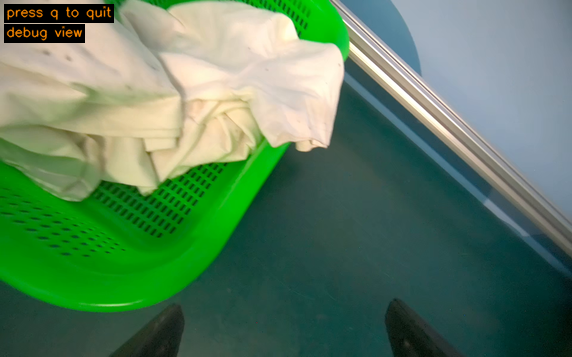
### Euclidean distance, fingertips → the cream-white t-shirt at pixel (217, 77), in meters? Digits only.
0.188

